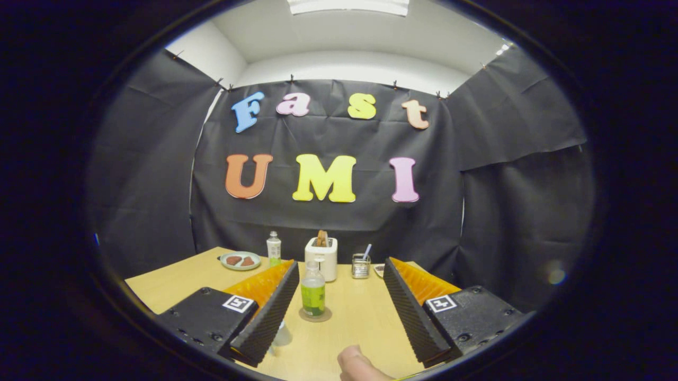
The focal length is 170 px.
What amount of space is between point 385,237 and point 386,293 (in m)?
0.42

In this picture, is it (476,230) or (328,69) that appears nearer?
(476,230)

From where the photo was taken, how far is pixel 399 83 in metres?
1.05

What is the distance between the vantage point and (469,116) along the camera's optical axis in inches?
30.69

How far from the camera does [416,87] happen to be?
1.05m

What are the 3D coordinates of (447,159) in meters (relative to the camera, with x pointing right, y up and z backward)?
(0.680, 0.264, -0.951)

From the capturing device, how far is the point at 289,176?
0.92m

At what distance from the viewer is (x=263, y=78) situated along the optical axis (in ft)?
3.30

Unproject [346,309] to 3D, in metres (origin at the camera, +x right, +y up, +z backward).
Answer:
(0.007, -0.409, -0.410)

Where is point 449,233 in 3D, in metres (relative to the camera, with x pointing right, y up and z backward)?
(0.661, -0.283, -0.887)

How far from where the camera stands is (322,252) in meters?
0.61

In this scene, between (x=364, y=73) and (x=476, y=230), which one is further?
(x=364, y=73)

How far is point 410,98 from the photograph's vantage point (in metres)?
1.03

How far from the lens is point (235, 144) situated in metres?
0.92

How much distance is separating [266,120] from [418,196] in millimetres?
1106

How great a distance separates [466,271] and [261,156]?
151.3cm

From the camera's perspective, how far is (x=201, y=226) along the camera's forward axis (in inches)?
32.30

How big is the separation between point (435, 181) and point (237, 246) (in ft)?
4.30

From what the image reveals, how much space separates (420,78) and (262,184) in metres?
1.66

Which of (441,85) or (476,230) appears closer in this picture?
(476,230)

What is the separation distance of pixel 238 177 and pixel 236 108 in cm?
64.0
